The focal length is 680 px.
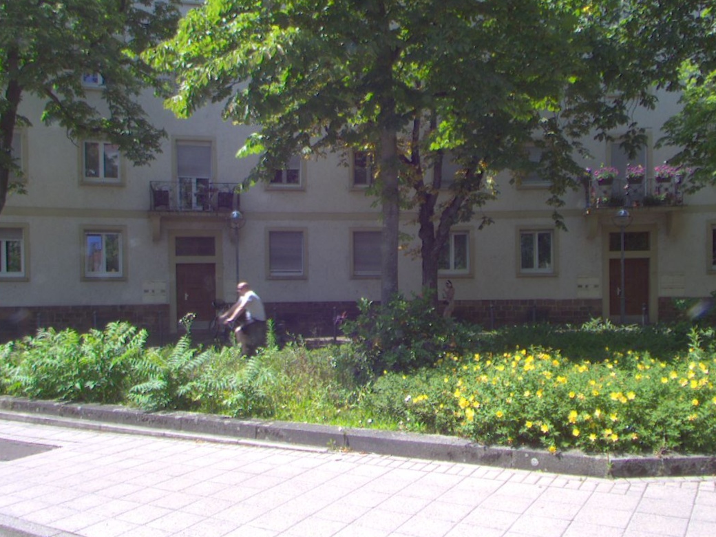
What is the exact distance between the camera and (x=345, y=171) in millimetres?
24356

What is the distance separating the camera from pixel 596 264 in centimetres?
2432

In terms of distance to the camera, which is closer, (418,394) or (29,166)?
(418,394)

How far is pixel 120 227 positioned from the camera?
2240 centimetres

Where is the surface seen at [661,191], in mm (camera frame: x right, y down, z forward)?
(10438, -2533, 24008)

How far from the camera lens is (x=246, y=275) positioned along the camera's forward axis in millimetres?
23627

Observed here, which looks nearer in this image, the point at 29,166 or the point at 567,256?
the point at 29,166

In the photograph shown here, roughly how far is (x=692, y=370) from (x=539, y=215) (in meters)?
18.8

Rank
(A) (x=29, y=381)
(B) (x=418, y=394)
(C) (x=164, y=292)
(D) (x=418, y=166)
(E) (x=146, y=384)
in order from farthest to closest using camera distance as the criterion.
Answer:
(C) (x=164, y=292), (D) (x=418, y=166), (A) (x=29, y=381), (E) (x=146, y=384), (B) (x=418, y=394)

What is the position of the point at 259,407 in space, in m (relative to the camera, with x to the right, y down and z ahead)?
(-1.05, 1.42, 7.09)

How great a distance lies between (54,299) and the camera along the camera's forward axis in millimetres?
21564

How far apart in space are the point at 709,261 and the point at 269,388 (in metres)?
20.8

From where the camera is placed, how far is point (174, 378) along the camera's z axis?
305 inches

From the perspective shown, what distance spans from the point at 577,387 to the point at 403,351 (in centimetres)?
236

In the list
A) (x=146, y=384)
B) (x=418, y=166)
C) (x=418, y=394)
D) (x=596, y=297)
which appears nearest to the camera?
(x=418, y=394)

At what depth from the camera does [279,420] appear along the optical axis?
678 cm

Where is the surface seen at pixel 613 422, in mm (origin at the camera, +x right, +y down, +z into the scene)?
(1886, 1100, 5049)

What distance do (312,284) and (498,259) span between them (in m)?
6.75

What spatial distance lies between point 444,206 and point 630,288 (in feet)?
26.6

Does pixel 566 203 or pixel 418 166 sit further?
pixel 566 203

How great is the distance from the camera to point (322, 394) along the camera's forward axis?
815 cm

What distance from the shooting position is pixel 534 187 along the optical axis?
80.9ft

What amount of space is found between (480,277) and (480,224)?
183cm
